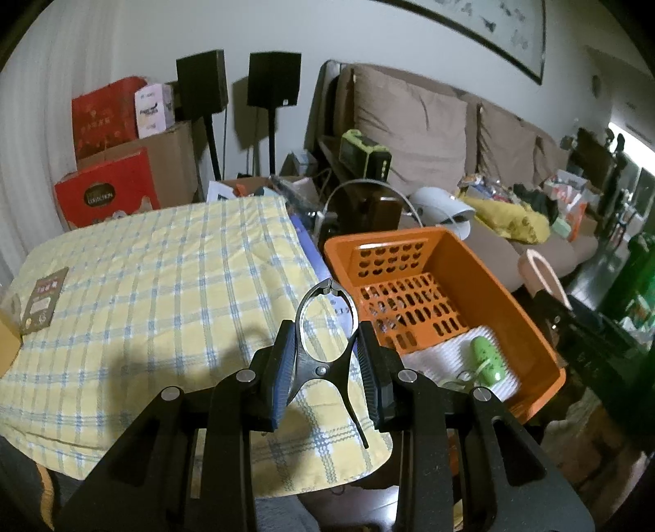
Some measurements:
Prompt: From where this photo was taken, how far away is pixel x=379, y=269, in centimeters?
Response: 40.9 cm

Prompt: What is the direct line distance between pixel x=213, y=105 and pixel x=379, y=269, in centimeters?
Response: 68.7 cm

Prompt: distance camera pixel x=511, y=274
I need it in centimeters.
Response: 65.1 cm

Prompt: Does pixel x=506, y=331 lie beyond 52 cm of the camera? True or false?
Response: false

